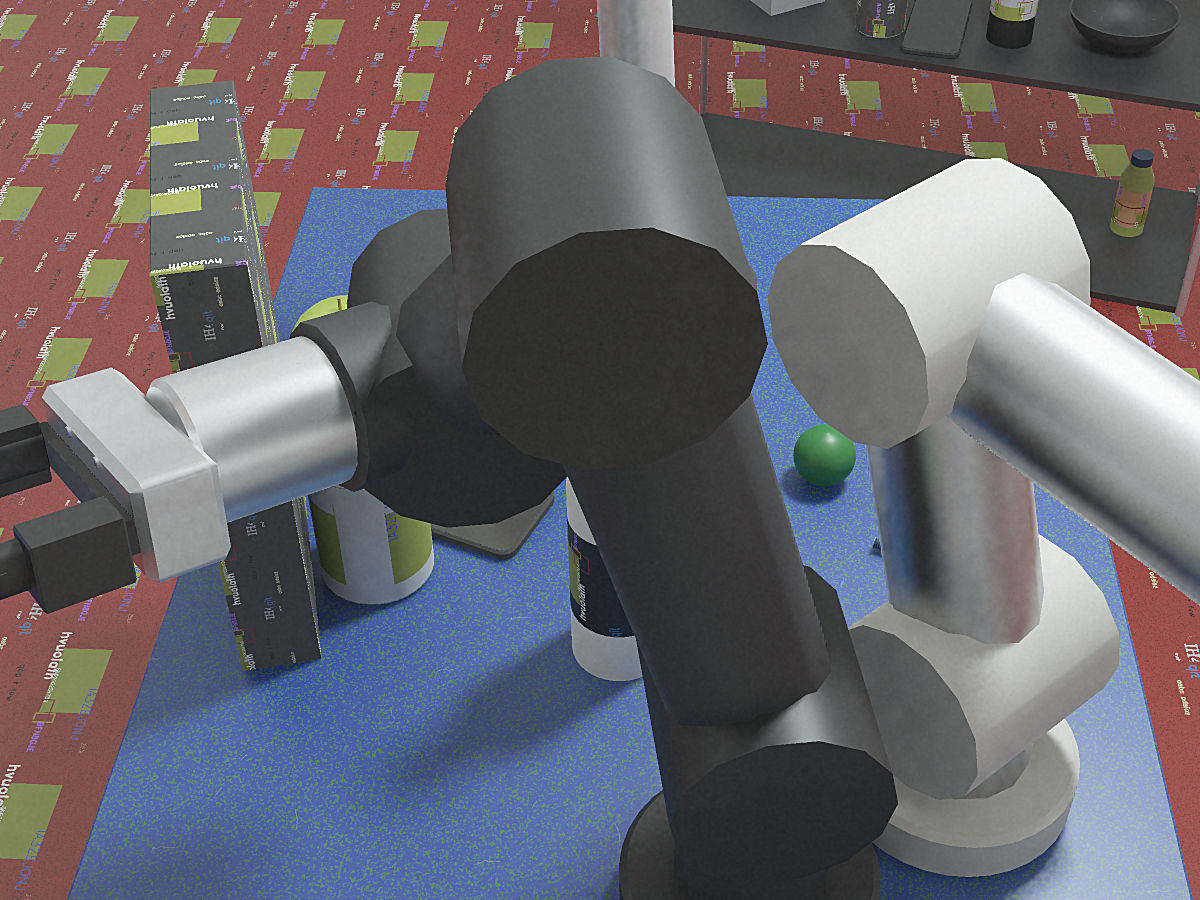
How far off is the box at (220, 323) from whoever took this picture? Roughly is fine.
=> Approx. 87 centimetres.
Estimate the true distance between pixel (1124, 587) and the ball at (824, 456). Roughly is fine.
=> Approx. 92 centimetres.
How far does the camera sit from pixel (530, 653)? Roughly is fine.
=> Approx. 105 centimetres.
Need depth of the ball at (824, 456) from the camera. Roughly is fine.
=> Approx. 113 centimetres.
